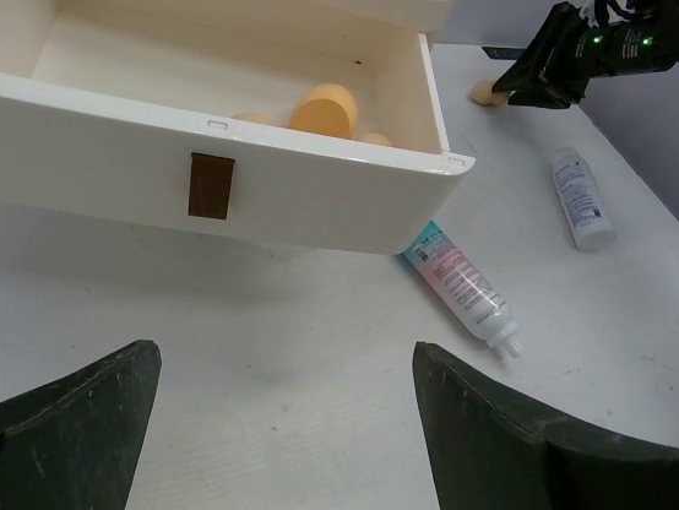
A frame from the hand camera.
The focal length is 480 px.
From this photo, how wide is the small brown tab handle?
roughly 2 centimetres
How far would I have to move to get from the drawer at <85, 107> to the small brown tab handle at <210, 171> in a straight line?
roughly 6 centimetres
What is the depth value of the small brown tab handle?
roughly 23 centimetres
